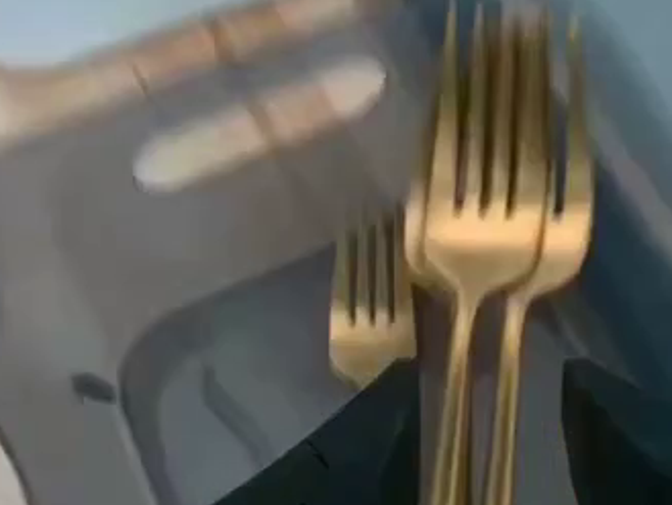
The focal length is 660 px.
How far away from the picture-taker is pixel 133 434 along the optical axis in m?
0.19

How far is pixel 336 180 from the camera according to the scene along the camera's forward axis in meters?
0.21

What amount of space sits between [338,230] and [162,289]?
0.176 ft

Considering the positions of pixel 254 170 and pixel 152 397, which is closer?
pixel 152 397

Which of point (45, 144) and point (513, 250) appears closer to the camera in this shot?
point (513, 250)

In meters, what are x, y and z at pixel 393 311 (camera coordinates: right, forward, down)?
(0.016, 0.181, 0.016)

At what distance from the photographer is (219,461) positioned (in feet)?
0.60

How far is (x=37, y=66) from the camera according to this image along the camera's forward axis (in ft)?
0.74

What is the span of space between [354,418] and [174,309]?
0.13 meters

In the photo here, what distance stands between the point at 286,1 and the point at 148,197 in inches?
3.32

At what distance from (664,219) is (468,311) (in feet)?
0.29

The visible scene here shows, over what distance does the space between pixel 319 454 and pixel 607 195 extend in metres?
0.15

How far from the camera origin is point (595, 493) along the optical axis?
0.09 m

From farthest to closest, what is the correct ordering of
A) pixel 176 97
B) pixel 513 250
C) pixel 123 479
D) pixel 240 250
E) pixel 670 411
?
pixel 176 97
pixel 240 250
pixel 123 479
pixel 513 250
pixel 670 411

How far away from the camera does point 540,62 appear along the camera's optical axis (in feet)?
0.51

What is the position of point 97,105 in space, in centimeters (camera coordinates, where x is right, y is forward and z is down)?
(-7.4, 22.6, -4.7)

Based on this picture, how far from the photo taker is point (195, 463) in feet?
0.60

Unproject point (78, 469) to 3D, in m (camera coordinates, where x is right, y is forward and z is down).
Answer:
(-0.067, 0.185, 0.057)

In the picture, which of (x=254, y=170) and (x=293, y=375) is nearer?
(x=293, y=375)

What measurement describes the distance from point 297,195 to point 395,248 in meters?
0.04

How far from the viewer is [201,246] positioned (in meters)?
0.21

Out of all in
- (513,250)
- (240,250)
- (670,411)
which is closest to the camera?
(670,411)

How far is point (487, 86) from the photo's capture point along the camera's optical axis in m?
0.15
